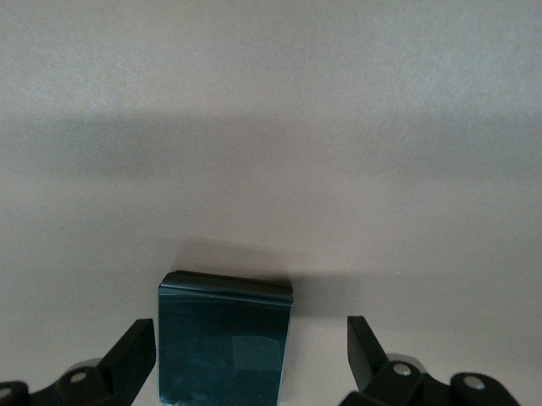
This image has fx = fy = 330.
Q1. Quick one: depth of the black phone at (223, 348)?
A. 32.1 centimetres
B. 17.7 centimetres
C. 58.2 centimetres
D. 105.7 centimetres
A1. B

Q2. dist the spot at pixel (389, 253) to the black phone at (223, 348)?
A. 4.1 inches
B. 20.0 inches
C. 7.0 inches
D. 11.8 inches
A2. A

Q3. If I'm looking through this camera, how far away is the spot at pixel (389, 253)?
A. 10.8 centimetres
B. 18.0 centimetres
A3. B

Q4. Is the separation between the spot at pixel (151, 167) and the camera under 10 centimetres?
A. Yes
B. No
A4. B

